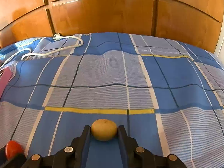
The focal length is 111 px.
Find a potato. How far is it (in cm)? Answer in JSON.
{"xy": [104, 129], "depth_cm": 10.8}
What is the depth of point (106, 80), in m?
0.18
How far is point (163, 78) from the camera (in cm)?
17.8
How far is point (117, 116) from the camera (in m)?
0.14
